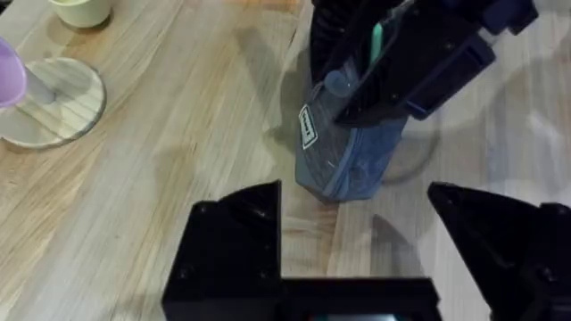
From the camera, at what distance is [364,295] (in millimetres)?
100

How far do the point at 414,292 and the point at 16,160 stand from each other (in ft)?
1.12

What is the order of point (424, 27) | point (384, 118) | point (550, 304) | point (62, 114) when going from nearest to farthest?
point (550, 304), point (424, 27), point (384, 118), point (62, 114)

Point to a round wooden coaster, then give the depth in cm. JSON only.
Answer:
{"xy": [49, 99], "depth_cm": 30.5}

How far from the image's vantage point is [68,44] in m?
0.35

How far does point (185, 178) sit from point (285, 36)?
0.20 meters

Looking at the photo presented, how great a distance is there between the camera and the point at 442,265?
0.28 meters

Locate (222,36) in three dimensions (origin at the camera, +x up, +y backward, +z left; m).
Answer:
(0.145, -0.370, 0.069)

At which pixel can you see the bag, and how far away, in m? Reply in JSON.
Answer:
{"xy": [352, 165], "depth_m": 0.260}

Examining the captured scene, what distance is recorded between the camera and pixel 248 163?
1.016ft

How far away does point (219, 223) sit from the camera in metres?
0.14

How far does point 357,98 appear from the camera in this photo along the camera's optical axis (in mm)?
208

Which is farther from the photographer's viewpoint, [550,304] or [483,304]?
[483,304]

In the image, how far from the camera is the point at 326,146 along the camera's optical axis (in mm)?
264

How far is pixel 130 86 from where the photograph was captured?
33.3cm

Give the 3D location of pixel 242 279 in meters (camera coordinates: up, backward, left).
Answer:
(-0.040, -0.113, 0.014)

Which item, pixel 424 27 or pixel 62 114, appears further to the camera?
pixel 62 114

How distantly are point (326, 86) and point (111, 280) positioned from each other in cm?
22.9

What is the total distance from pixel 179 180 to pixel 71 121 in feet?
0.38
